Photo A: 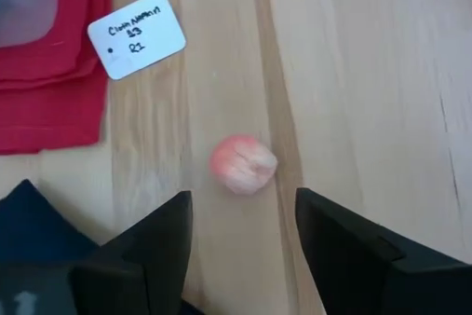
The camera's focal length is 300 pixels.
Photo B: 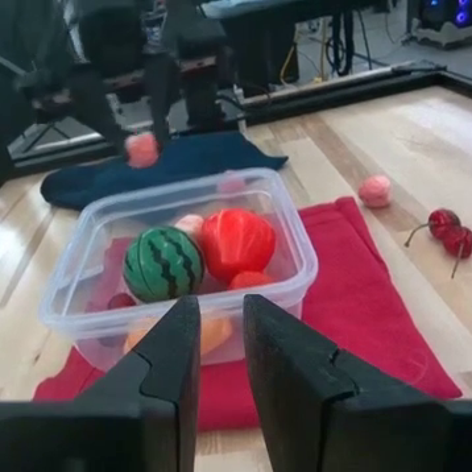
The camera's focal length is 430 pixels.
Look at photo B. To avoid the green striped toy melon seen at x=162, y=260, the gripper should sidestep right.
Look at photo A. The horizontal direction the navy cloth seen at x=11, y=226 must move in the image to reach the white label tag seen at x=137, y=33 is right.
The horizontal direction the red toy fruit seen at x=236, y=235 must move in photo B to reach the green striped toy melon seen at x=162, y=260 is left.
